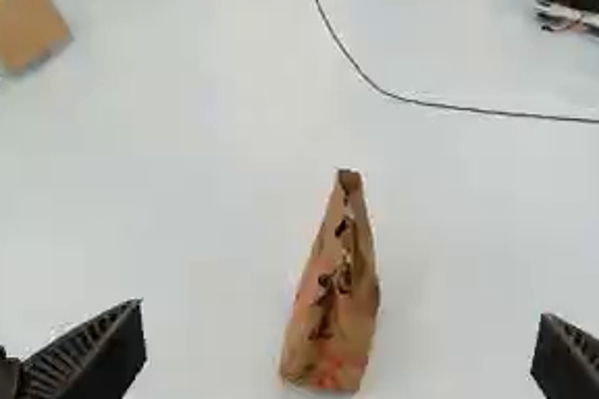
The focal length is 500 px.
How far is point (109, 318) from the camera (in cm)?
16.3
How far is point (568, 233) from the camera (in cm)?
146.9
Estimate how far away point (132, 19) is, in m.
2.673
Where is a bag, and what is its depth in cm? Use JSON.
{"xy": [333, 294], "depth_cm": 95.4}
